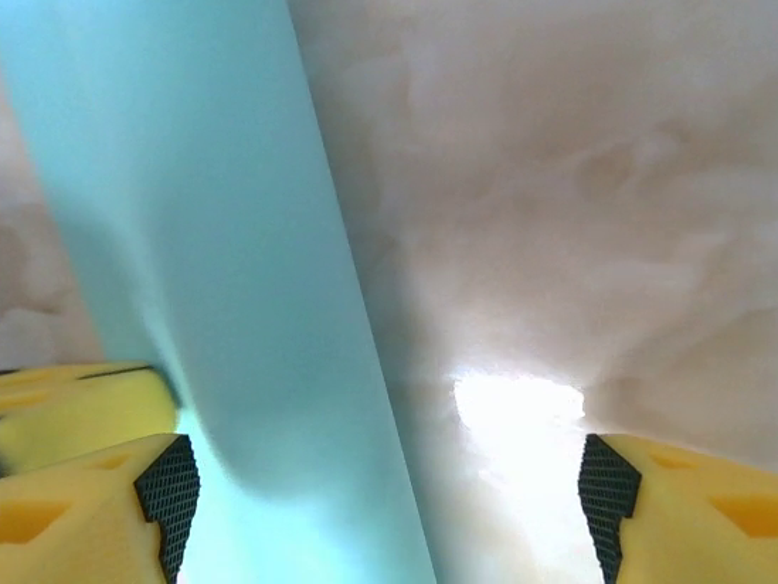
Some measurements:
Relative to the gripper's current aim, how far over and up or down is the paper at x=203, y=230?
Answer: Roughly 38 mm left and 26 mm up.
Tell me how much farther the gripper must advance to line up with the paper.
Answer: Roughly 36 mm ahead of the tips.
